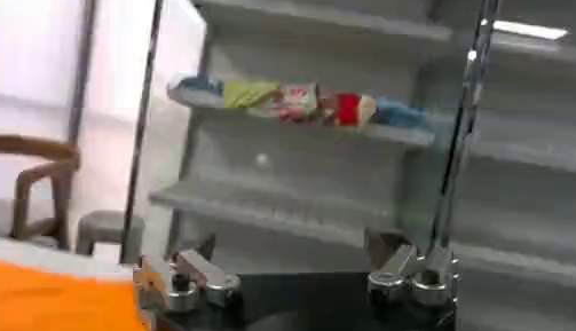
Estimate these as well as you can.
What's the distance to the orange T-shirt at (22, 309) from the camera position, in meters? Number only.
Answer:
0.424
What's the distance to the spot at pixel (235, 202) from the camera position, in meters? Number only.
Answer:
1.380
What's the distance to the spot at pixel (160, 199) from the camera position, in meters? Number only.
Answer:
1.296
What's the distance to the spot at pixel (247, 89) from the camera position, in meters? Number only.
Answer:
1.216
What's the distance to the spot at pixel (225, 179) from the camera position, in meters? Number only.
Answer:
1.634
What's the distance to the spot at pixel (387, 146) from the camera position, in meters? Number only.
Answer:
1.558
